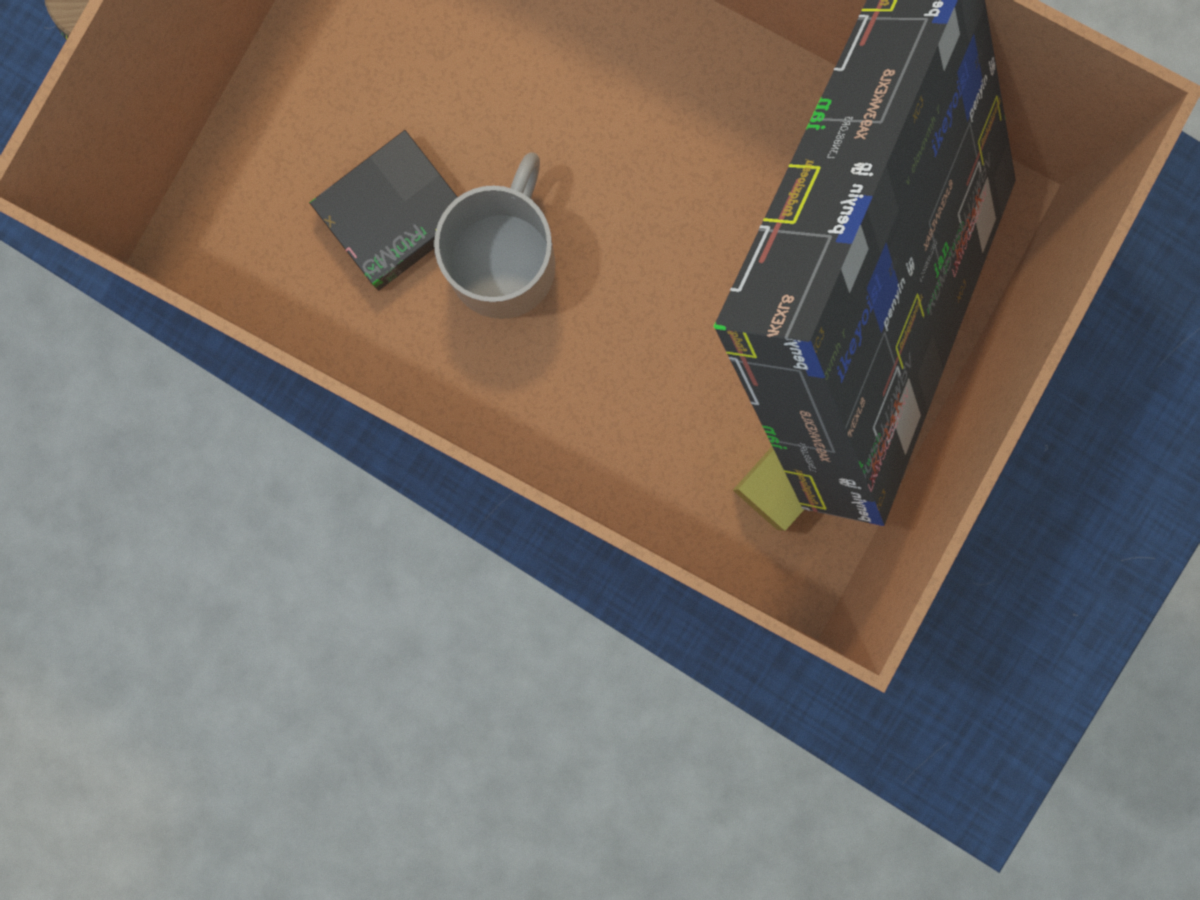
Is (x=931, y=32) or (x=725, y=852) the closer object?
(x=931, y=32)

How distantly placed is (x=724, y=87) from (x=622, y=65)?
7.9 cm

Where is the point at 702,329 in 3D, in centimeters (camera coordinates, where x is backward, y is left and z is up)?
(-98.8, -7.6, 9.0)

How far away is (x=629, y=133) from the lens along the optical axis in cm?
99.5

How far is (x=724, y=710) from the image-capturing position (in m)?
1.821

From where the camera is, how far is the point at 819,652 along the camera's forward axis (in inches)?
29.93

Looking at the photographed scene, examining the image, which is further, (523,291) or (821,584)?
(821,584)

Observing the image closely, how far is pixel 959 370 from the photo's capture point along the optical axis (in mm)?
986

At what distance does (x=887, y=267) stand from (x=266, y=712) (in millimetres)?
1333

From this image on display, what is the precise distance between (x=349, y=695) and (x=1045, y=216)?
1192 mm

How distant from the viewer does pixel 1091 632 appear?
0.979 meters

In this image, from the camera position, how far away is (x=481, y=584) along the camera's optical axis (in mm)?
1830

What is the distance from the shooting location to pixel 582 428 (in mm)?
984

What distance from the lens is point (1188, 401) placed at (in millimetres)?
987

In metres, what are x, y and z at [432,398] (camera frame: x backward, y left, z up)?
(-0.986, 0.125, 0.038)

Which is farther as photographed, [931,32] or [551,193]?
[551,193]

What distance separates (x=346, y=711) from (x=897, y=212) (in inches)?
51.16

